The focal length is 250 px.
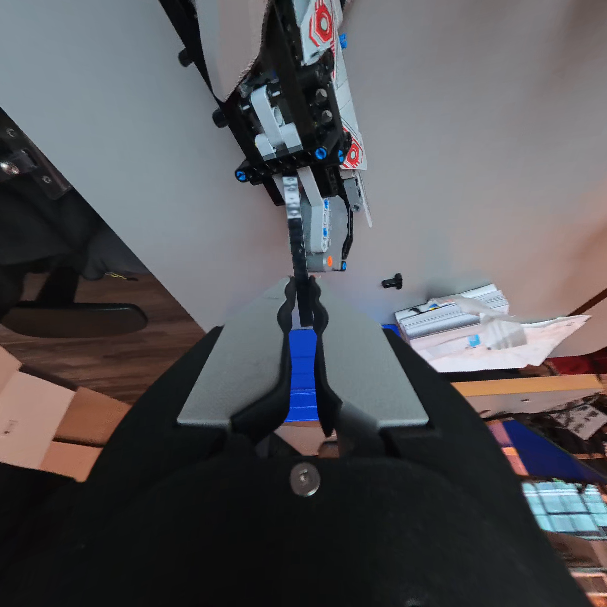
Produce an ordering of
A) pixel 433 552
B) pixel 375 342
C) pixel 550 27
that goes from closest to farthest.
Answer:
1. pixel 433 552
2. pixel 375 342
3. pixel 550 27

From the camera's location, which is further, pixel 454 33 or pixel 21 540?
pixel 21 540

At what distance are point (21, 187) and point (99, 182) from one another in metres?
0.100

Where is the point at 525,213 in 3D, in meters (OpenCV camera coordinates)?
(0.213, -0.086, 0.244)

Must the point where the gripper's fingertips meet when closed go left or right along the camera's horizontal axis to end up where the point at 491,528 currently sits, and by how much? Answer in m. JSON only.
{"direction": "right", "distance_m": 0.033}

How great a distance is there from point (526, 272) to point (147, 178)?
0.422 metres

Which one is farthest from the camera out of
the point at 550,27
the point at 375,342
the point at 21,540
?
the point at 21,540

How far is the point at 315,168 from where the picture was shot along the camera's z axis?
128mm

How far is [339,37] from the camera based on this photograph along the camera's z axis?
0.368 ft

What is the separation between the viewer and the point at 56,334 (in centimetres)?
46.3

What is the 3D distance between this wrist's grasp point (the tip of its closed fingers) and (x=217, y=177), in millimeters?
122

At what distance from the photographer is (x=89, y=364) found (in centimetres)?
222.6

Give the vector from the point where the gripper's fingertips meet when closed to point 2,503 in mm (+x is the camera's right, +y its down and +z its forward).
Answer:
(-254, 183, 62)

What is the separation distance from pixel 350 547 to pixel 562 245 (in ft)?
1.246

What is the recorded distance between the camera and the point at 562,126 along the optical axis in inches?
7.18

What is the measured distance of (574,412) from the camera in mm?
2430

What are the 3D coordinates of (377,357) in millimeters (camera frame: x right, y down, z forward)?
(24, 17, 83)

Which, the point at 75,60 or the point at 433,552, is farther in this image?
the point at 75,60

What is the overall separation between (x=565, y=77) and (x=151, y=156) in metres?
0.281

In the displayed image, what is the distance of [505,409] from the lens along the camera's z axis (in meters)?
0.652

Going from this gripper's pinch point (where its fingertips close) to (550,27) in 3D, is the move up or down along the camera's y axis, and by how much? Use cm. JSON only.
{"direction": "up", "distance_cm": 13.9}

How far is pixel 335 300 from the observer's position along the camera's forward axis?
11.3 centimetres

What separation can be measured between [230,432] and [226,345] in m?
0.031

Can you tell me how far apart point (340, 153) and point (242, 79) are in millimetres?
50

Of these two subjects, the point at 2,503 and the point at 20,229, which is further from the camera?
the point at 20,229

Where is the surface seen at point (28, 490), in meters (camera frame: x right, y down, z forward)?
(-0.252, 0.172, 0.233)

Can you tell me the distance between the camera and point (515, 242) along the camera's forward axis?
27.4cm
